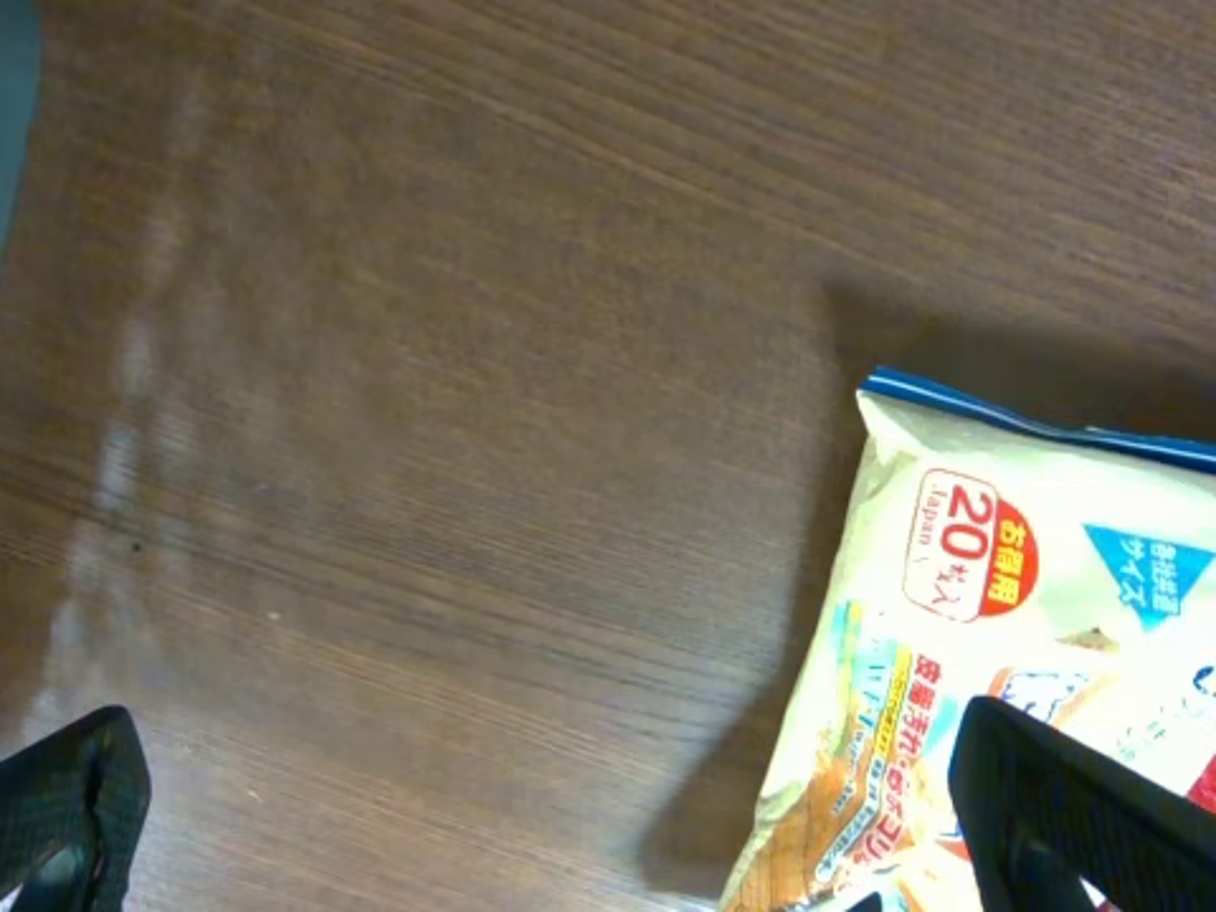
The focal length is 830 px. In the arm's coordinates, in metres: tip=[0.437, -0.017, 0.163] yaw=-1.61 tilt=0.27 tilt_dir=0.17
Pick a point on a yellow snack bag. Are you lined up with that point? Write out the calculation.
Yellow snack bag: at (1067, 561)
Going straight down, the gripper lands at: (583, 462)
Gap right in the picture ~ 0.129 m
Gap up in the picture ~ -0.015 m
Picture right, in the arm's axes = (cos(yaw), sin(yaw)) = (cos(-1.61), sin(-1.61)) = (-0.039, -0.999)
Picture up, in the arm's axes = (-sin(yaw), cos(yaw)) = (0.999, -0.039)
Move = gap right * picture right + gap up * picture up = 0.129 * (-0.039, -0.999) + (-0.015) * (0.999, -0.039) = (-0.020, -0.128) m
Target = tip + move = (0.437, -0.017) + (-0.020, -0.128) = (0.417, -0.145) m
Length of the move = sqrt((-0.020)**2 + (-0.128)**2) = 0.130 m
Lined up (within 0.02 m)? 0.130 >= 0.02, so no
